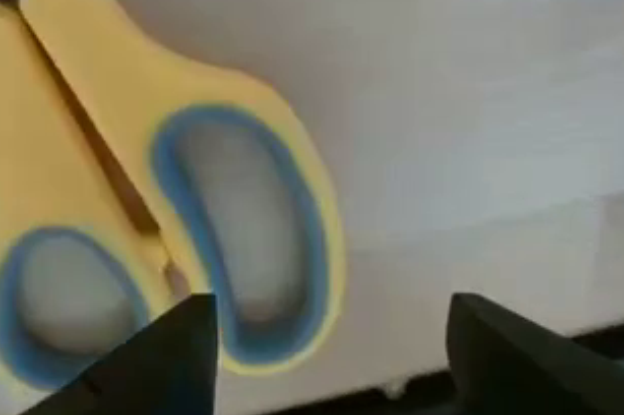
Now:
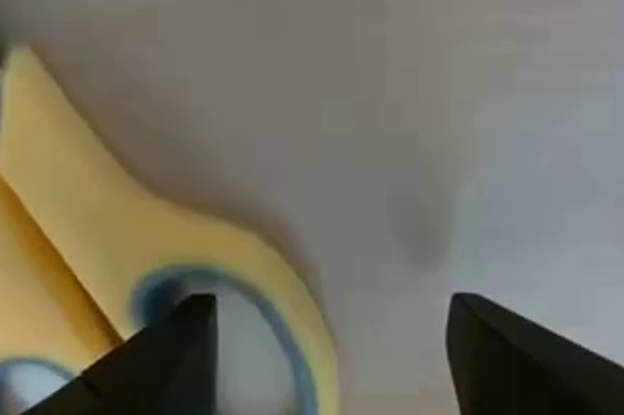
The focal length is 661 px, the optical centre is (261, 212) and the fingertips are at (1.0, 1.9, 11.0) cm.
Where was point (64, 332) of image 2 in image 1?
[84, 194]
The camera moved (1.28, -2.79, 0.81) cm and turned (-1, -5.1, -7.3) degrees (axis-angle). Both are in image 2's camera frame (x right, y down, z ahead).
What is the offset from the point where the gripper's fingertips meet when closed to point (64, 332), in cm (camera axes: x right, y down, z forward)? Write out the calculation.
Match in image 1: (84, 194)
Lens distortion: small
With the camera's turn undone = (84, 194) rotated by (1, 5.1, 7.3) degrees = (150, 165)
Parallax in y = 165 - 332 = -167 px
Pixels from centre = 165 - 212 = -47 px
Depth = (focal length * move down - pixels from centre * move ahead) / parallax = (661 * (-2.79) - (-47) * 0.81) / (-167) = (-1844.19 - (-38.07)) / (-167) = -1806.12 / (-167) = 10.8 cm
Right of the camera = (x - centre x) * depth / focal length = (64 - 261) * 10.8 / 661 = -3.2 cm
Down from the camera = (y - centre y) * depth / focal length = (332 - 212) * 10.8 / 661 = 2.0 cm
Offset = (right, down, depth) - fingertips = (-3.2, 2.0, 10.8) - (1.0, 1.9, 11.0) = (-4.2, 0.1, -0.2) cm
If I closed now, would that point be between the fingertips? maybe
